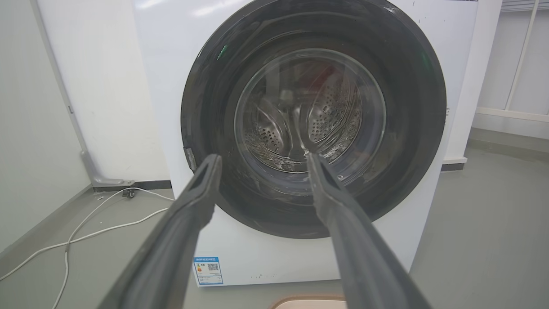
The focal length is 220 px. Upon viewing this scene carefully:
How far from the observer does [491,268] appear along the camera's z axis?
0.666 meters

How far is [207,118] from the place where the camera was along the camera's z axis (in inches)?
16.05

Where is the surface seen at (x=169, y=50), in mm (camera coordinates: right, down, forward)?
(-187, -186, 379)

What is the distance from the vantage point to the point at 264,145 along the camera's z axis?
0.510 metres

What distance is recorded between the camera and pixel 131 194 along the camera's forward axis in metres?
1.112

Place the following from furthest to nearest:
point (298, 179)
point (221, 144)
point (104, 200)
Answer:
point (104, 200) → point (298, 179) → point (221, 144)

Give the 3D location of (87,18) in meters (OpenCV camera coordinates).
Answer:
(-0.744, -0.542, 0.804)

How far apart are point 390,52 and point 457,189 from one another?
39.73 inches

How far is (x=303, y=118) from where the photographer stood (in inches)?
19.27

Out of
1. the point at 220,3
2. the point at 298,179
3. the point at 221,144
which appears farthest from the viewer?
the point at 298,179

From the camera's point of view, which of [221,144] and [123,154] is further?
[123,154]

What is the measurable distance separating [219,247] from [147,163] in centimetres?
75.5

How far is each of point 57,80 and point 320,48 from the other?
3.763 feet

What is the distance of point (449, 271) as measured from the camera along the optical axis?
672mm

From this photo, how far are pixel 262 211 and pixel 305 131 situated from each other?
204 mm

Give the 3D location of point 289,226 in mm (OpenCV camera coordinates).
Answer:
(33, 162, 505)

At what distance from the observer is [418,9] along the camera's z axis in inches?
14.51

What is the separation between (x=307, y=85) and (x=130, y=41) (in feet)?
2.739

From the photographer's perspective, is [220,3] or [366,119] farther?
[366,119]

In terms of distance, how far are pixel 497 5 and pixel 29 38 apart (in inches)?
75.10

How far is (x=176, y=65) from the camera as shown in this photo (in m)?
0.390

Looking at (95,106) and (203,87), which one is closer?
(203,87)

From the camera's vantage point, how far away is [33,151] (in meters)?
0.801
